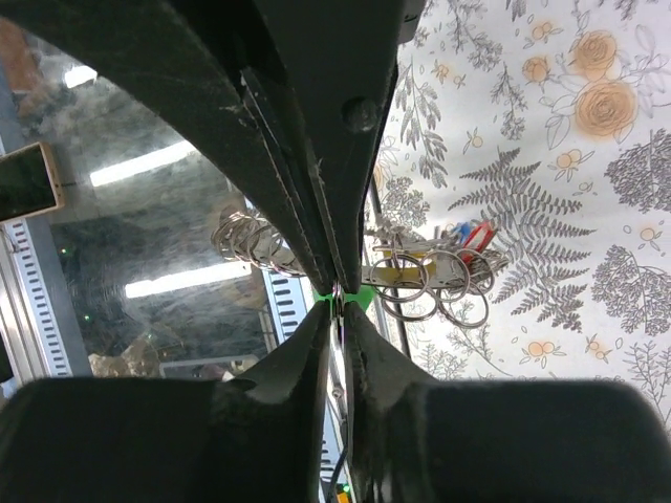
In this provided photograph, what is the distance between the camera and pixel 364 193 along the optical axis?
102mm

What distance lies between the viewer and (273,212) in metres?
0.10

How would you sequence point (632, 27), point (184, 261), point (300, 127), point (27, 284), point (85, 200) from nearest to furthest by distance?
point (300, 127)
point (632, 27)
point (184, 261)
point (85, 200)
point (27, 284)

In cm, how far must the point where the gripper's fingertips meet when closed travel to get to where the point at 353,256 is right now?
3.2

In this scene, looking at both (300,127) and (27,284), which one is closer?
(300,127)

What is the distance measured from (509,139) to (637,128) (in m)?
0.09

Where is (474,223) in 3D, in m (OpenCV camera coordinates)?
(0.112, -0.027, 0.341)

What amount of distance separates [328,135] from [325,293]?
0.07m

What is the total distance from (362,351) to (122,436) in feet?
0.22

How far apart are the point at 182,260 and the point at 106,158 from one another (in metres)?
0.15

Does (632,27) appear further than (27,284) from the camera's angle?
No

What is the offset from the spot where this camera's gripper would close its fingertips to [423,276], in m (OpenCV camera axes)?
(0.033, -0.011, 0.011)

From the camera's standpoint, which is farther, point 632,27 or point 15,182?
point 15,182

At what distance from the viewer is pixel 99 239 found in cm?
49.3

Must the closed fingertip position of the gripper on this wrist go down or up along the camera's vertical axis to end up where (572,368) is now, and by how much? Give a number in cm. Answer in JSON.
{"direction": "down", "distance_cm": 7.4}

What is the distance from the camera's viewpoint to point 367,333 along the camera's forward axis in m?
0.11

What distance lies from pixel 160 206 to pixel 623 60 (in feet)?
1.44

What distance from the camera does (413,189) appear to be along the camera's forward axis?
35.5 centimetres

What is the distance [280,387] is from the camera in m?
0.07

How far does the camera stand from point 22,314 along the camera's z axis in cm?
56.8

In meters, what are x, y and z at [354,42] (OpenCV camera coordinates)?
(0.002, -0.032, 0.061)

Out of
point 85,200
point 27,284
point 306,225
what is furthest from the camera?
point 27,284

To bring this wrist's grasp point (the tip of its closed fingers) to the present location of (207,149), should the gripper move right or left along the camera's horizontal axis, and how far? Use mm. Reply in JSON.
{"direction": "left", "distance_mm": 27}

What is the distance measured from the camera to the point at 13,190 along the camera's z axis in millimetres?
509

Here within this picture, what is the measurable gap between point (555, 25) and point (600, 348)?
0.25 metres

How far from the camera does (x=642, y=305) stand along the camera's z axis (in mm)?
311

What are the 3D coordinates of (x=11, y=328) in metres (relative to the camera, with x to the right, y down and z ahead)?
(-0.471, 0.104, 0.582)
